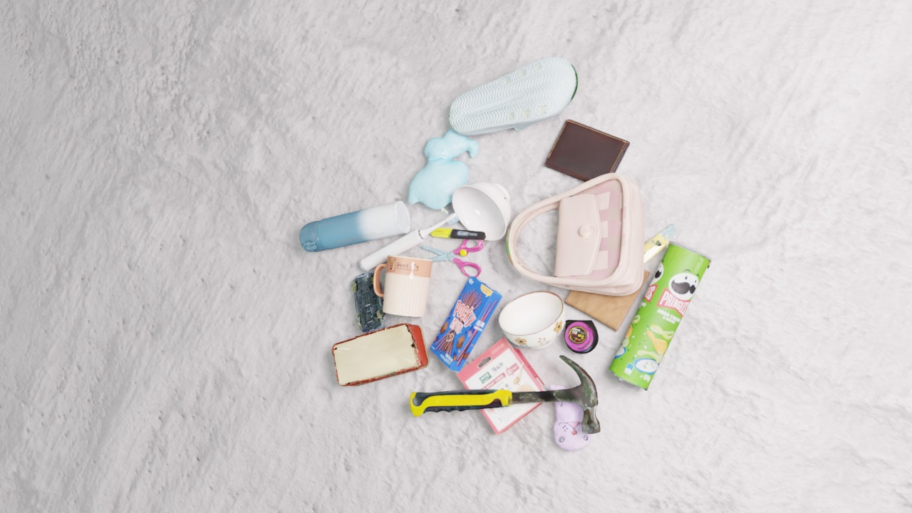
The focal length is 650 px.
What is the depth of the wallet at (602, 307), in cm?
110.8
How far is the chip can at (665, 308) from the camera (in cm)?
104.7
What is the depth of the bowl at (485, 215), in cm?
116.9
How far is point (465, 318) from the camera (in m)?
1.148
